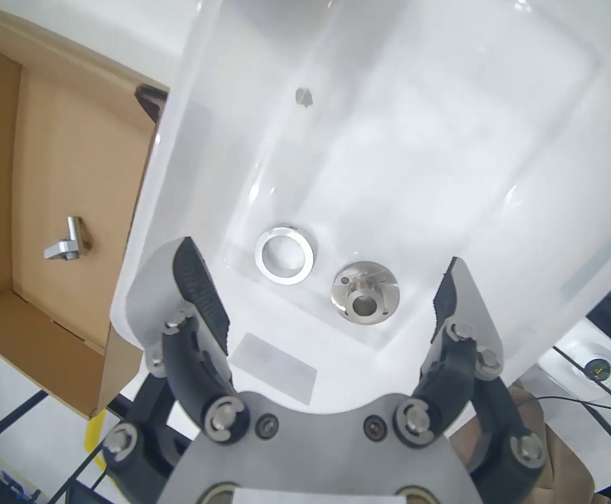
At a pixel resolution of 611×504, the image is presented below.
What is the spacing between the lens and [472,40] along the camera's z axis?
5.64 inches

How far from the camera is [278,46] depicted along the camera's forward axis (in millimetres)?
140

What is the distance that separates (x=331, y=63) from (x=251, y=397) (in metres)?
0.189

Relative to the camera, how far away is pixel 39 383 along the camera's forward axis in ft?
0.843

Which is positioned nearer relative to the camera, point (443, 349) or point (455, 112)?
point (443, 349)

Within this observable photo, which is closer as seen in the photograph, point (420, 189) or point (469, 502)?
point (469, 502)

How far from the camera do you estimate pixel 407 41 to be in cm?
15.0

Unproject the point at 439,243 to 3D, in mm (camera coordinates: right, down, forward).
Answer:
(101, -6, 192)

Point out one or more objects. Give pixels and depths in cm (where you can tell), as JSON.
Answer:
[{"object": "small screw", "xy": [303, 96], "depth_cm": 17.2}, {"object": "flanged hub", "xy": [365, 299], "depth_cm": 20.2}, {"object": "ring collar", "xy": [284, 257]}]

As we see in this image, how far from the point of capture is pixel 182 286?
0.093m

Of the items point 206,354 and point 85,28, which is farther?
point 85,28

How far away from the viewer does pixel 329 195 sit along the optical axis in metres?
0.194

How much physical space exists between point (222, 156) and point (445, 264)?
17.7 centimetres

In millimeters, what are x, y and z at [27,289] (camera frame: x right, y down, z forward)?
(-344, 46, 305)

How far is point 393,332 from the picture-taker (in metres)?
0.225

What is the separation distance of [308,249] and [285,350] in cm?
11.7

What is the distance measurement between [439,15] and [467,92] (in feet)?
0.157

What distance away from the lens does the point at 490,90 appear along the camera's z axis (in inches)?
5.94
